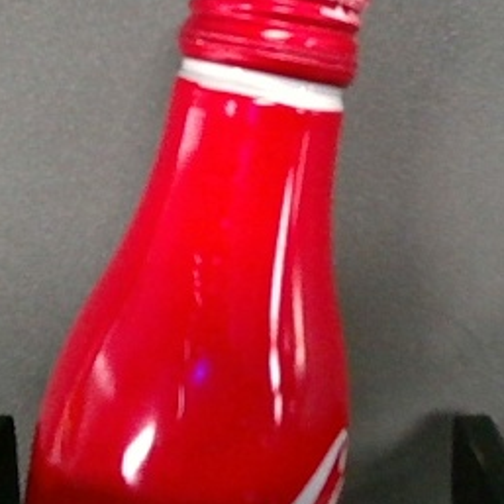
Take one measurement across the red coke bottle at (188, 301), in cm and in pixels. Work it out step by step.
Physical size ≈ 4.1 cm
Endpoints: (94, 288), (341, 323)
Size in the image = √((341 − 94)² + (323 − 288)²) = 249 px
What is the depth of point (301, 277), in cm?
11.9
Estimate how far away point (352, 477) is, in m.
0.155
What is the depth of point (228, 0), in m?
0.118
